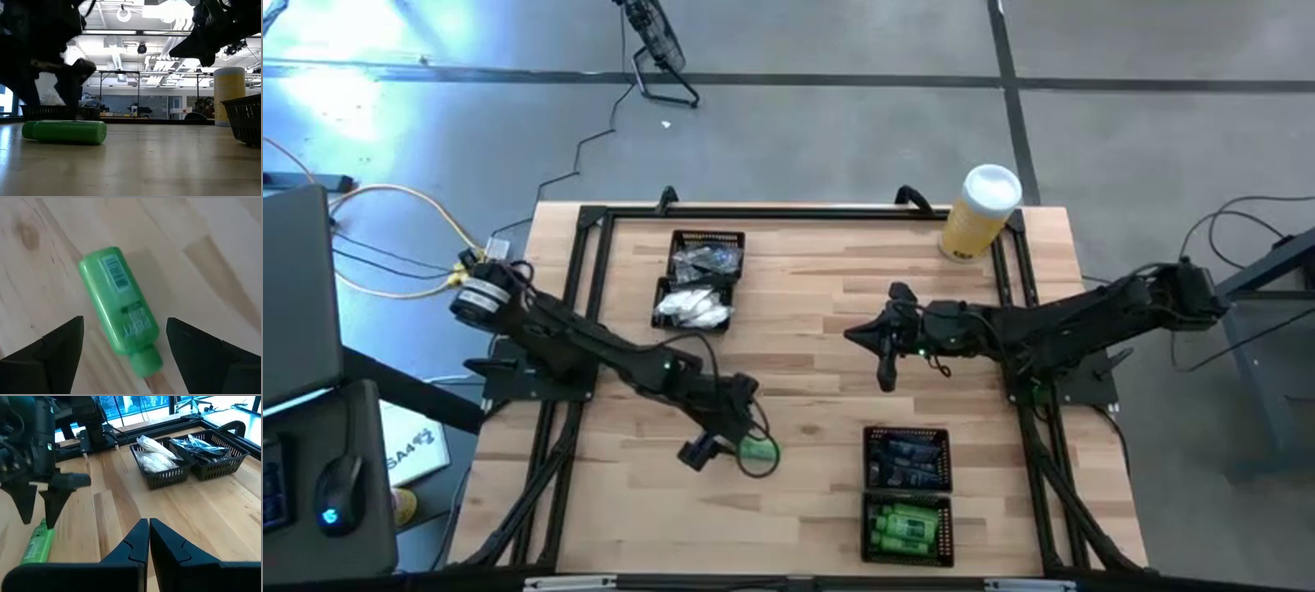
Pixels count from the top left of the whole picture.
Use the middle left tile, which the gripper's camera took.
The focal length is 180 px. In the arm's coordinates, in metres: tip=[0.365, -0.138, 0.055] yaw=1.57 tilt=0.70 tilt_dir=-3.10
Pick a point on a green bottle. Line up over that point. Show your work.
Green bottle: pixel (119, 301)
Where the gripper would land: (126, 331)
Offset right in the image ≈ -0.004 m
Offset up in the image ≈ 0.020 m
Image right, in the arm's axes = (cos(yaw), sin(yaw)) = (cos(1.57), sin(1.57)) = (0.001, 1.000)
Image up, in the arm's axes = (-sin(yaw), cos(yaw)) = (-1.000, 0.001)
Move = offset right * image right + offset up * image up = -0.004 * (0.001, 1.000) + 0.020 * (-1.000, 0.001) = (-0.020, -0.004) m
Target = tip + move = (0.365, -0.138) + (-0.020, -0.004) = (0.345, -0.142) m
Length of the move = sqrt((-0.020)^2 + (-0.004)^2) = 0.02040 m
Lined up before moving (within 0.02 m)? 0.02040 >= 0.02, so no
